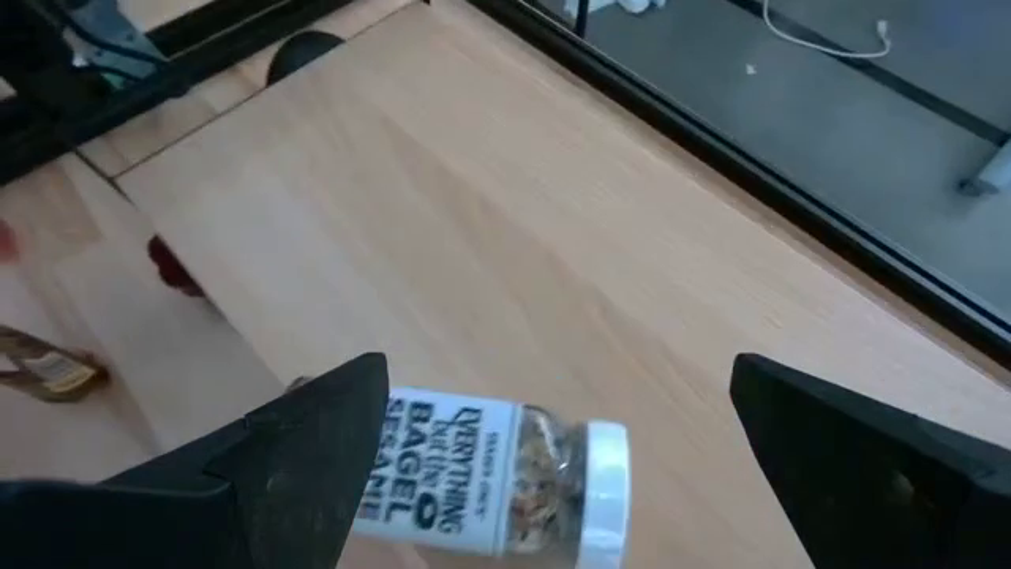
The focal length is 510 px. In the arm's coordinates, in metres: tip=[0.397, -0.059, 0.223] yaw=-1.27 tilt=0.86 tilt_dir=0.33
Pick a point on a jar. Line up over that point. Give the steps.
Jar: pixel (488, 467)
Spot straight below the gripper: (554, 427)
Offset right in the image ≈ -0.019 m
Offset up in the image ≈ -0.011 m
Image right, in the arm's axes = (cos(yaw), sin(yaw)) = (cos(-1.27), sin(-1.27)) = (0.296, -0.955)
Image up, in the arm's axes = (-sin(yaw), cos(yaw)) = (0.955, 0.296)
Move = offset right * image right + offset up * image up = -0.019 * (0.296, -0.955) + (-0.011) * (0.955, 0.296) = (-0.016, 0.015) m
Goal = tip + move = (0.397, -0.059) + (-0.016, 0.015) = (0.381, -0.044) m
Length of the move = sqrt((-0.016)^2 + 0.015^2) = 0.022 m
Lined up to begin with (within 0.02 m)? 0.022 >= 0.02, so no
